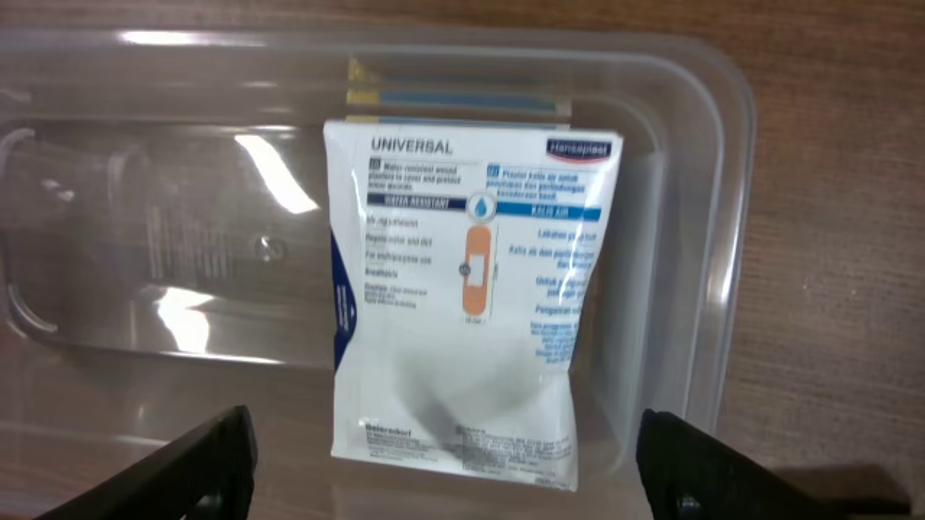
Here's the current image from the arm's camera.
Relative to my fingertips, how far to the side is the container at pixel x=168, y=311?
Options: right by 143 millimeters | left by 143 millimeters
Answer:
left by 143 millimeters
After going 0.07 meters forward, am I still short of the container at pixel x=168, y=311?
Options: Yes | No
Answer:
Yes
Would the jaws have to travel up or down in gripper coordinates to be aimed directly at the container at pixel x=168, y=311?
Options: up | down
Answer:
down
